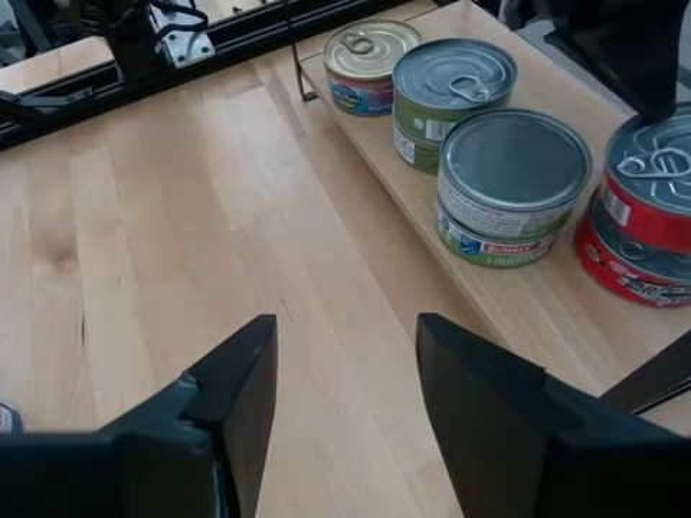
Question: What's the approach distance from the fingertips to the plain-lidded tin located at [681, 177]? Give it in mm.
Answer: about 144 mm

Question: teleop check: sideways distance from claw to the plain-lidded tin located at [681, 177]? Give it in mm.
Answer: right 189 mm

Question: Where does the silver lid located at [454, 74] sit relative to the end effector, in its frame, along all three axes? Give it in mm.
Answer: right 103 mm; up 61 mm; forward 265 mm

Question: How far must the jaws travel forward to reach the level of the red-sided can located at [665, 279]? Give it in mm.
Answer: about 146 mm

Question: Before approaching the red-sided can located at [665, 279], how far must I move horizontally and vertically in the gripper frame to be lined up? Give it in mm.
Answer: right 199 mm; down 49 mm

